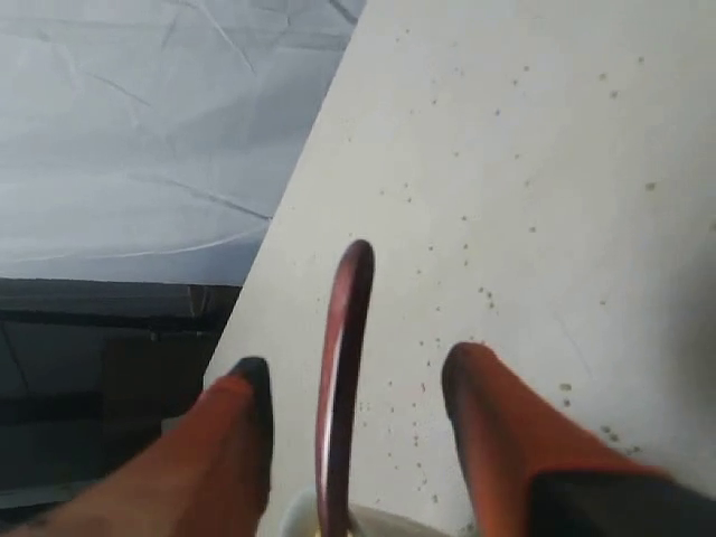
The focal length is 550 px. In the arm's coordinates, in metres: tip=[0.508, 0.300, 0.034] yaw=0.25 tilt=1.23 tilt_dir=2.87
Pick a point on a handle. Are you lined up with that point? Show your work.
Handle: at (345, 337)
Where the gripper would land if lowered straight down: (566, 392)
Offset right in the image: about 0.021 m, after correcting for the viewing angle (in raw pixels, the point is left of the landing spot)
Offset up in the image: about 0.014 m
Image right, in the arm's axes = (cos(yaw), sin(yaw)) = (cos(0.25), sin(0.25)) = (0.969, 0.247)
Image up, in the arm's axes = (-sin(yaw), cos(yaw)) = (-0.247, 0.969)
Move = offset right * image right + offset up * image up = 0.021 * (0.969, 0.247) + 0.014 * (-0.247, 0.969) = (0.017, 0.019) m
Target = tip + move = (0.508, 0.300) + (0.017, 0.019) = (0.525, 0.319) m
Length of the move = sqrt(0.017^2 + 0.019^2) = 0.025 m
Lined up (within 0.02 m)? 0.025 >= 0.02, so no
